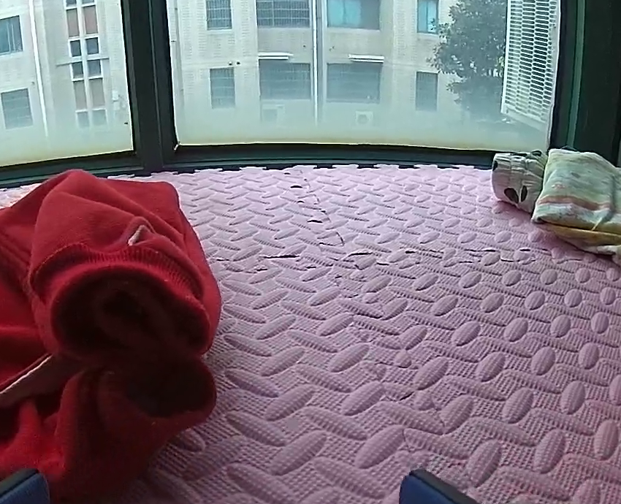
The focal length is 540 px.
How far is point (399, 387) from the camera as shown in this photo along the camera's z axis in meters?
0.277

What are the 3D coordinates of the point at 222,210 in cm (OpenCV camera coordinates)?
(-8.4, -4.1, 52.3)

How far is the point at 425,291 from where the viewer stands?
379 mm

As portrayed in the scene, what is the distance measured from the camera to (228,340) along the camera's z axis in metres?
0.314

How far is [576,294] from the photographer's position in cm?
38.8

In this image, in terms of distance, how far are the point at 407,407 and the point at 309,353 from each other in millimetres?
68

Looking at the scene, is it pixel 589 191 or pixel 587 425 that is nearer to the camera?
pixel 587 425

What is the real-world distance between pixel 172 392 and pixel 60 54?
0.612 metres

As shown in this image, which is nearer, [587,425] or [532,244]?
[587,425]

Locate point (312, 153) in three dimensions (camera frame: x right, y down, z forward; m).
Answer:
(0.005, -0.133, 0.722)

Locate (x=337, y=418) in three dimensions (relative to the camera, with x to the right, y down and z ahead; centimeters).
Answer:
(1.4, 7.9, 25.1)

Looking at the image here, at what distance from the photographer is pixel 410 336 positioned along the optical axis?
1.061 ft

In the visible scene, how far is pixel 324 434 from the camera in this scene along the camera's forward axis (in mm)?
240

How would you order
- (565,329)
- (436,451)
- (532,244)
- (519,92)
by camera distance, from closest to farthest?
(436,451)
(565,329)
(532,244)
(519,92)

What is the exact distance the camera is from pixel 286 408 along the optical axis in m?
0.257

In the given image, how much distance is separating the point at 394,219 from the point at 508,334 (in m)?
0.210

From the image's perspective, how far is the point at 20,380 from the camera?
0.224 meters

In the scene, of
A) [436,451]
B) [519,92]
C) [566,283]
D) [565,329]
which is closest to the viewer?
[436,451]

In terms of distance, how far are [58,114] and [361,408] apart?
62.2 cm

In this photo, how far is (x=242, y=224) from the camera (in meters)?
0.487

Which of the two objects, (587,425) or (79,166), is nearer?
(587,425)

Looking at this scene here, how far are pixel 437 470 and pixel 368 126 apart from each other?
0.592 m

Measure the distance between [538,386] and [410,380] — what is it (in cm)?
7.5
